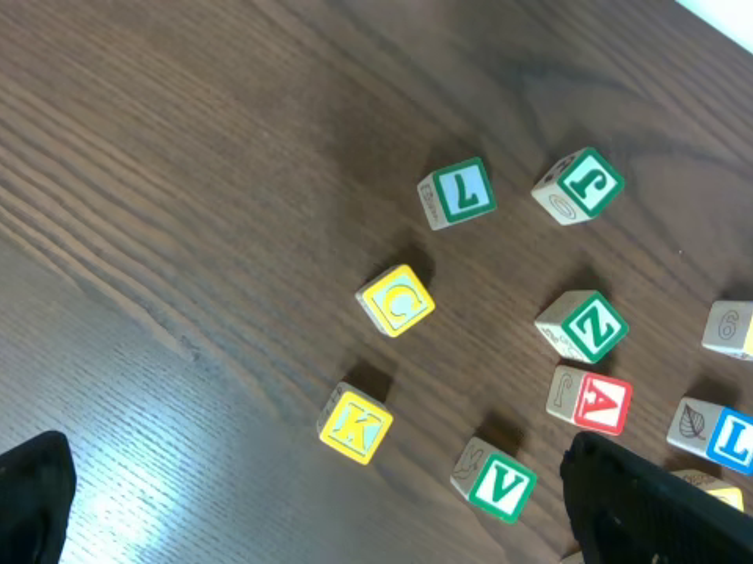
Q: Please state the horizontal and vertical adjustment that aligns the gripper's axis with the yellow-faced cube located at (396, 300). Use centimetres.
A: It's 4.4 centimetres to the right and 5.7 centimetres down.
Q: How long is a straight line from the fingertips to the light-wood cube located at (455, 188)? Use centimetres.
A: Looks like 21.7 centimetres.
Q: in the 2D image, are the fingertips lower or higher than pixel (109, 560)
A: In the 2D image, the fingertips appear higher than pixel (109, 560).
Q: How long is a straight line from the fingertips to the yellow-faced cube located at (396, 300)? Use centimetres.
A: Looks like 18.6 centimetres.
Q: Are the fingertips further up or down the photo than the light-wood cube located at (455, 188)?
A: The fingertips are further down in the photo.
